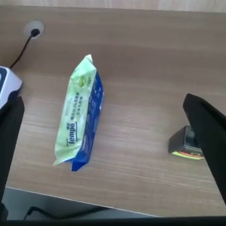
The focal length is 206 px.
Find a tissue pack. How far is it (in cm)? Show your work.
Location: (80, 116)
Edges: (70, 162), (92, 61)
Apparent size = sqrt((92 - 70)**2 + (162 - 61)**2) = 103 px
Real size ~ 18.5 cm
Depth = focal length * real size / apparent size = 206 * 18.5 / 103 = 37.0 cm
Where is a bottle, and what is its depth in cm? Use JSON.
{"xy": [188, 143], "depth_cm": 31.9}
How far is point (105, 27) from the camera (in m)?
0.526
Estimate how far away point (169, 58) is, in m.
0.481
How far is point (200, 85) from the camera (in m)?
0.453
